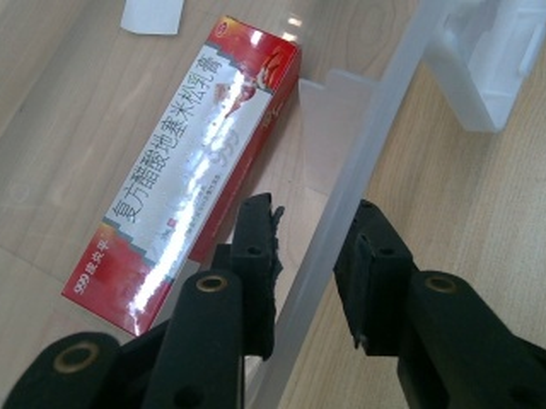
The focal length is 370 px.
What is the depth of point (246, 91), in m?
0.168
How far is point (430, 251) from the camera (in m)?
0.167
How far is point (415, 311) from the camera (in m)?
0.069
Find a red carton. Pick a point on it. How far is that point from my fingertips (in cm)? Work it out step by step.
Where the fingertips would meet: pixel (299, 229), depth ≈ 11.4 cm
Red carton: pixel (151, 242), depth ≈ 16.1 cm
Ahead = object depth − fingertip depth = 16.1 − 11.4 = 4.7 cm
Right of the fingertips ≈ -6.0 cm
Down from the fingertips ≈ 0.9 cm
Total distance = √(ahead² + right² + down²) = √(4.7² + (-6.0)² + 0.9²) = 7.7 cm
